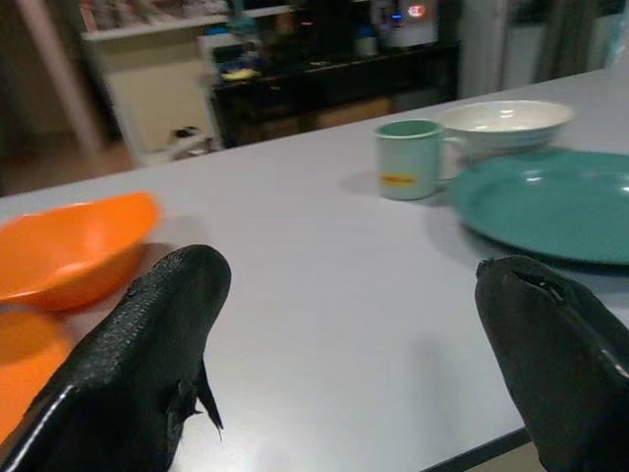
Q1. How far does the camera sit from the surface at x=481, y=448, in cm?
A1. About 20.9 centimetres from the camera.

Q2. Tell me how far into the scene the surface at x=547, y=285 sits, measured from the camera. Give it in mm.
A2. 76 millimetres from the camera.

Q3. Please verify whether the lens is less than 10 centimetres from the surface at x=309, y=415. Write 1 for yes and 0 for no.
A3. 0

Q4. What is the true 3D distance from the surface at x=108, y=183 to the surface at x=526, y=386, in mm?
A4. Around 775 millimetres, point to point.

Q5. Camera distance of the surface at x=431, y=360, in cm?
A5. About 26.1 centimetres from the camera.

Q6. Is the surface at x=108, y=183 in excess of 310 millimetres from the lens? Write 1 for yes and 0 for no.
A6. 1

